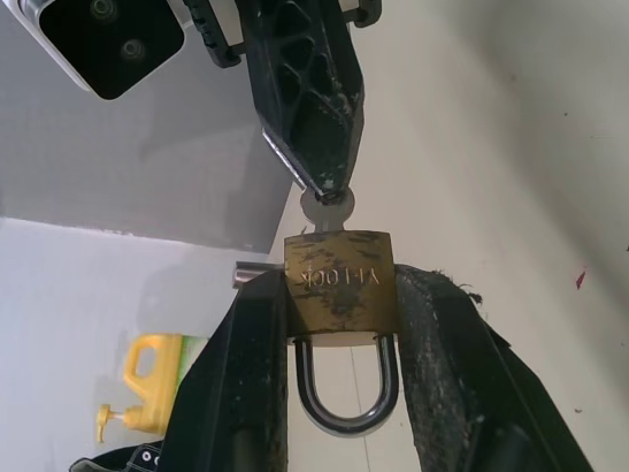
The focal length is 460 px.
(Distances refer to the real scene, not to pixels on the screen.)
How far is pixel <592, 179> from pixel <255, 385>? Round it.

16 centimetres

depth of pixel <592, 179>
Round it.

17 centimetres

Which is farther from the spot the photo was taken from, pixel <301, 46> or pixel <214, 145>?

pixel <214, 145>

